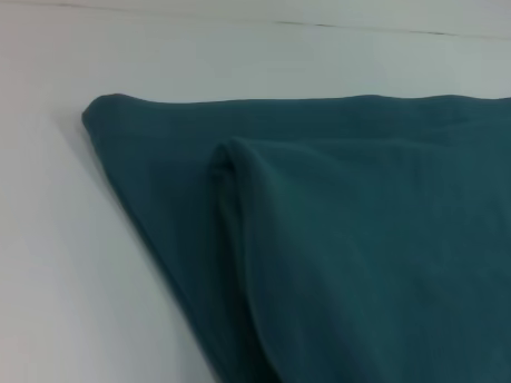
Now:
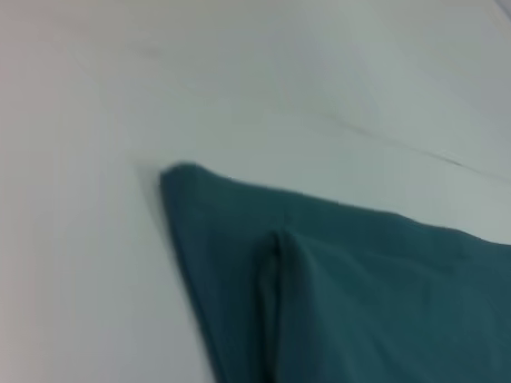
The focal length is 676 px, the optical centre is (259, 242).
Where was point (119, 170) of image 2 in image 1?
[34, 125]
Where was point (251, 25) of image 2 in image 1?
out of view
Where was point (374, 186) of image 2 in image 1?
[343, 72]
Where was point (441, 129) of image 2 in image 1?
out of view
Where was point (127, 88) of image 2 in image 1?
[31, 36]
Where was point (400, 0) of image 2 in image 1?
out of view
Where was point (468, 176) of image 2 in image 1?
[452, 36]
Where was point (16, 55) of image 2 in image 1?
out of view
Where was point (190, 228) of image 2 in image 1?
[127, 166]
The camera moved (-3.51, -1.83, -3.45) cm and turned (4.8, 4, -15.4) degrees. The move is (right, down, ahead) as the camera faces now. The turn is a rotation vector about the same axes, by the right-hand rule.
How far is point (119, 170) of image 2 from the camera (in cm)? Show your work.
In image 1: (34, 125)
Lens distortion: small
Corrected for the turn = (34, 125) rotated by (-4.8, -4, 15.4) degrees = (17, 118)
Disparity in x = 17 - 119 = -102 px
Pixels from centre = 17 - 259 = -242 px
Depth = (focal length · move right - pixels from centre · move ahead) / disparity = (676 · (-3.51) - (-242) · (-3.45)) / (-102) = (-2372.76 - 834.9) / (-102) = -3207.66 / (-102) = 31.4 cm
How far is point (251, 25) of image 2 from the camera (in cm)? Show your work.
In image 1: out of view, so can't triangulate
Depth by eye ≈ 50.5 cm
